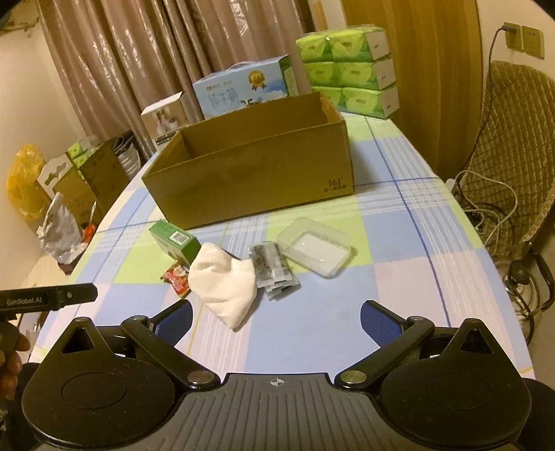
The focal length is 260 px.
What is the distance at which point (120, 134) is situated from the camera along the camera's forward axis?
1601mm

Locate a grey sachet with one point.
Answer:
[272,269]

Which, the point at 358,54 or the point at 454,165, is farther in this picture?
the point at 454,165

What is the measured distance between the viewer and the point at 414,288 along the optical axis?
0.880ft

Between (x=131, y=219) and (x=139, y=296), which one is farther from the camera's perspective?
(x=131, y=219)

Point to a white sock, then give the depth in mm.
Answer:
(225, 281), 309 mm

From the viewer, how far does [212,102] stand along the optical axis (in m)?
0.672

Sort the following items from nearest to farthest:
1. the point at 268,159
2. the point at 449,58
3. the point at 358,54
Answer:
the point at 268,159 < the point at 358,54 < the point at 449,58

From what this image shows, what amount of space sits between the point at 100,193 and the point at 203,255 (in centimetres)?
122.4

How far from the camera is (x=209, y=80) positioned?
2.036 feet

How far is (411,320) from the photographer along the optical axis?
0.281 feet

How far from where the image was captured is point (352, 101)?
63.7 centimetres

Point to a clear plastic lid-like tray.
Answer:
(316, 246)

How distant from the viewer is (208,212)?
43.9cm

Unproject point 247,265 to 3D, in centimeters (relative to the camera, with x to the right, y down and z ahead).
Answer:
(-3.6, 3.2, 32.5)

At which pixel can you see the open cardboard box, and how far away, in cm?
[250,167], 37.6 cm

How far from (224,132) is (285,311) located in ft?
1.396

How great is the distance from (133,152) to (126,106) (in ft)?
1.119

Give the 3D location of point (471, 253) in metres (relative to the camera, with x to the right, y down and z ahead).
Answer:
(0.256, 0.017, 0.272)

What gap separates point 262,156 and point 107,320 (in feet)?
1.186

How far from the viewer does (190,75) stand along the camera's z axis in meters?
1.298
